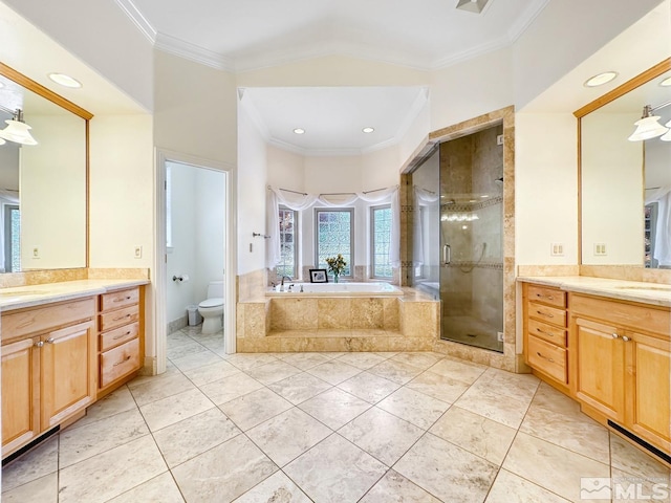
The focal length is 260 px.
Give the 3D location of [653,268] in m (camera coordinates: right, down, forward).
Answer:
(2.18, 0.12, 1.81)

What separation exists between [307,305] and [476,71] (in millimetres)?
2911

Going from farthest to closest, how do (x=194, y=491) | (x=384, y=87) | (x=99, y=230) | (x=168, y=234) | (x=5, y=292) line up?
1. (x=168, y=234)
2. (x=384, y=87)
3. (x=99, y=230)
4. (x=5, y=292)
5. (x=194, y=491)

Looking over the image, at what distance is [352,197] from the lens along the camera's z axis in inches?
172

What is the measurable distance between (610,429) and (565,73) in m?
2.30

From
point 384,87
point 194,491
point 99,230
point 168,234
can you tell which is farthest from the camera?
point 168,234

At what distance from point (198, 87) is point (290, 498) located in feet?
10.5

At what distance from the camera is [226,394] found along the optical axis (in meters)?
2.00

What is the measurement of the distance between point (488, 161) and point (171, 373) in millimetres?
3876

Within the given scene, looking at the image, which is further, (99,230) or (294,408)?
(99,230)

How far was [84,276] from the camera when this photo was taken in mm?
2242

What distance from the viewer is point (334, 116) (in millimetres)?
3387

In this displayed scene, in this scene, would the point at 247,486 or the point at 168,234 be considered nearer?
the point at 247,486

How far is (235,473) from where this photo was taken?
4.23 feet

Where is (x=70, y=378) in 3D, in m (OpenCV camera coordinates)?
(-1.61, 0.77, 1.60)

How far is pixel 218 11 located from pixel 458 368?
11.9 feet

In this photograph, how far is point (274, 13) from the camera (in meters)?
2.18

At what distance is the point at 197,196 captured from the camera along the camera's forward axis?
156 inches

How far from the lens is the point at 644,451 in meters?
1.40

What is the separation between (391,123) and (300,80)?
1.40 meters

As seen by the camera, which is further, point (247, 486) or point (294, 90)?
point (294, 90)

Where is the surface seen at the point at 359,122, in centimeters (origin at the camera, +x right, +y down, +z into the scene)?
(32, -173, 353)

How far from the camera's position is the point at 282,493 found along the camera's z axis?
3.87ft
